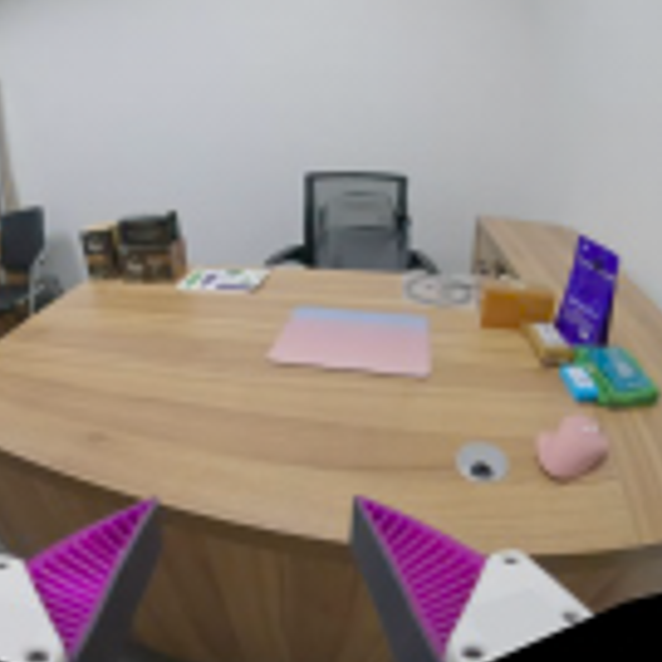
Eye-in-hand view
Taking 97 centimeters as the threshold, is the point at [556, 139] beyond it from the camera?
Yep.
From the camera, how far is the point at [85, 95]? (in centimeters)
It's roughly 189.8 centimeters from the lens.
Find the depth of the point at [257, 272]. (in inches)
Roughly 41.2 inches.
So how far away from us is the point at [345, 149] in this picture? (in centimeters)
I'd say 193.6 centimeters.
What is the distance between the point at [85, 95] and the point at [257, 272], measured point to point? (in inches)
I get 74.7 inches.
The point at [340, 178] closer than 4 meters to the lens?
Yep.
